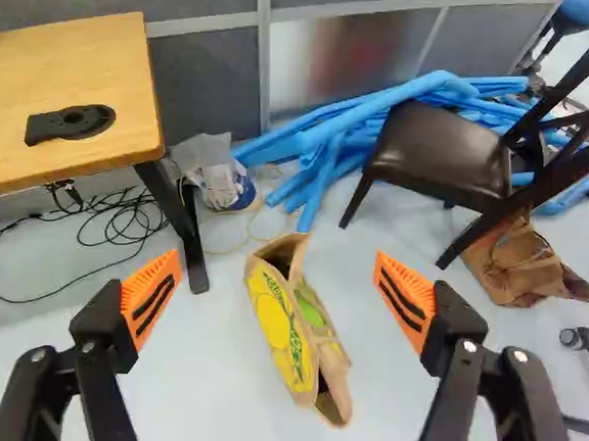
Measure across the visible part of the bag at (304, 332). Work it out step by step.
Real size ≈ 22.4 cm
Edges: (267, 344), (332, 323)
Size in the image = sqrt((332 - 267)^2 + (344 - 323)^2) = 68 px
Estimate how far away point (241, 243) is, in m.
1.066
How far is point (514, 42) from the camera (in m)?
1.392
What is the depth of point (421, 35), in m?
1.137
